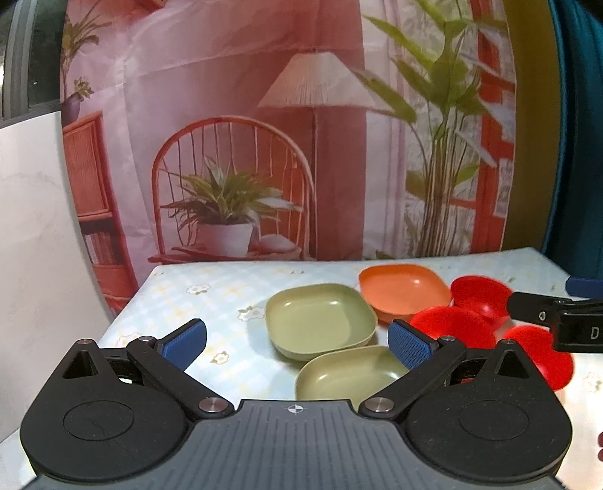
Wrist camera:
The camera is separated from point [131, 115] by 55.1 cm.
The depth at point [300, 41] is 46.2 cm.
The z-distance from the camera to point [163, 283] is 54.1 cm.
From where the picture was taken, point [133, 467] is about 3.4 cm away.
Point [130, 245] has a depth from the camera of 71.6 cm.
Measured from the camera, point [434, 145] is 53.5 cm away.
The segment joining point [133, 467] and point [434, 145] has a length of 66.3 cm.
A string stretched from point [163, 283] to point [300, 41] would measure 57.8 cm.
